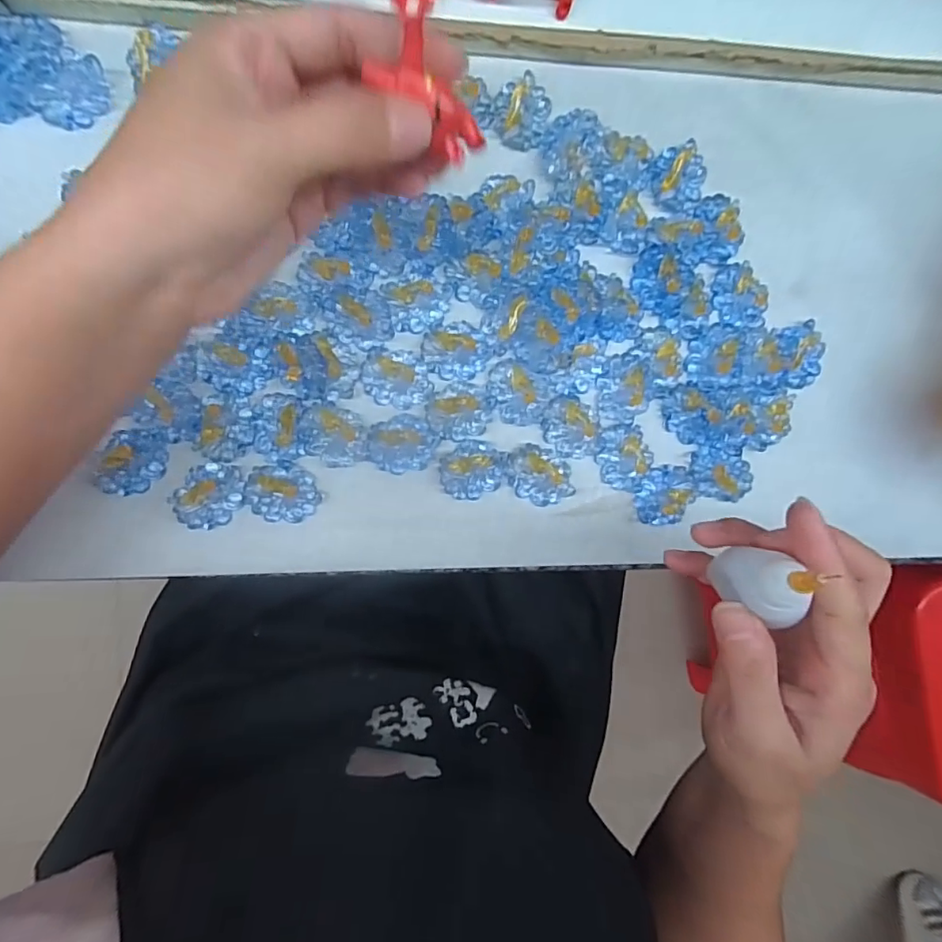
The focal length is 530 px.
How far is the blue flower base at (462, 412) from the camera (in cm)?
28.3
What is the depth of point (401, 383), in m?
0.277
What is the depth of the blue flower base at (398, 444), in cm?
28.1
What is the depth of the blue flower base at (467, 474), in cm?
28.7
